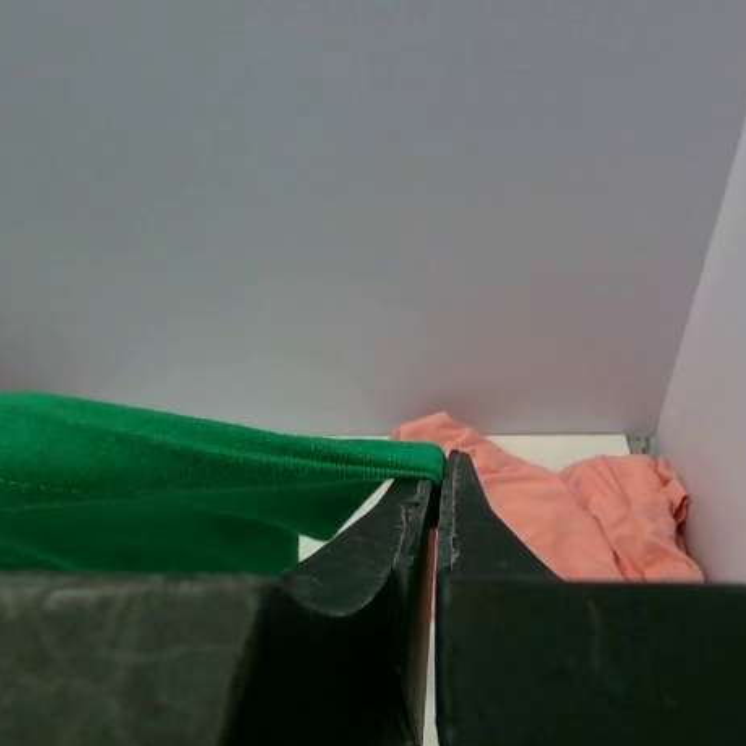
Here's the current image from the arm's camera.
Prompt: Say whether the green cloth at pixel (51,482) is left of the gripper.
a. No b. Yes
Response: b

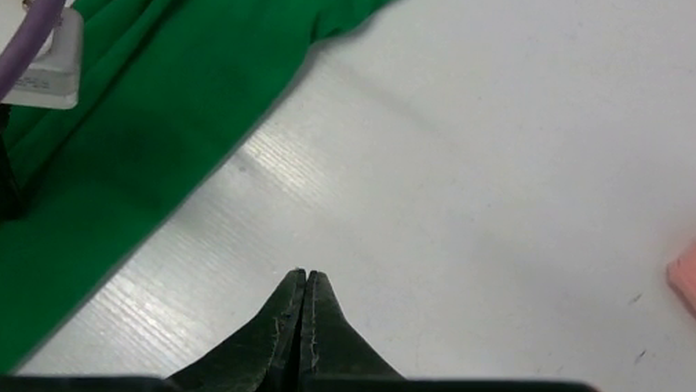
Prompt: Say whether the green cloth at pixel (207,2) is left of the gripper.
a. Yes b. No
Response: a

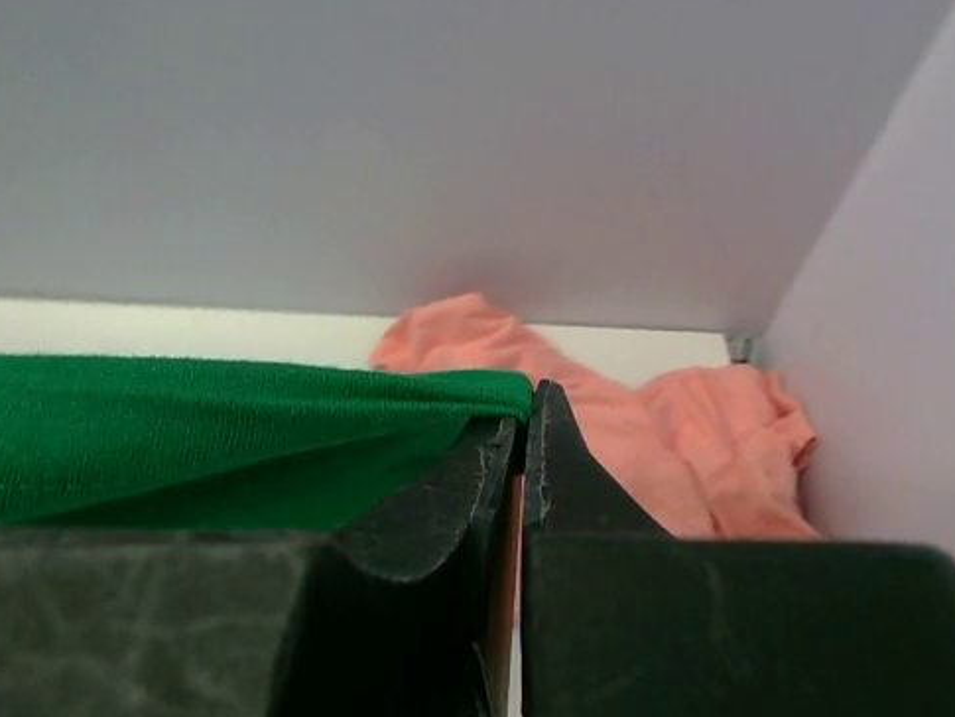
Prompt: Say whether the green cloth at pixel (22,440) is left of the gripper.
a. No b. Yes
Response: b

